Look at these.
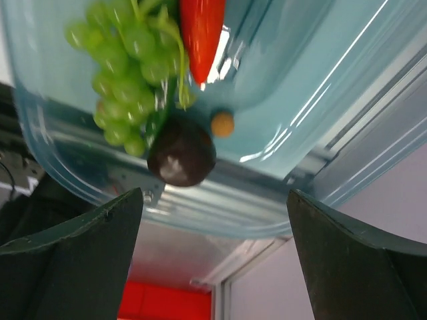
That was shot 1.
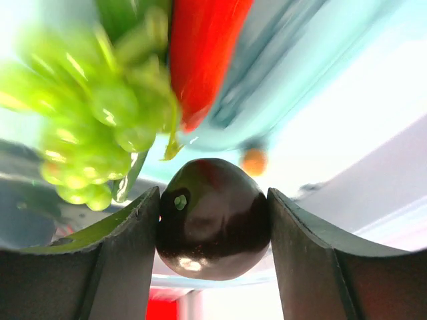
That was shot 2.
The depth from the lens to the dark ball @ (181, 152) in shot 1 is 23.0 cm.
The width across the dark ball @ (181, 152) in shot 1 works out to 5.9 cm.
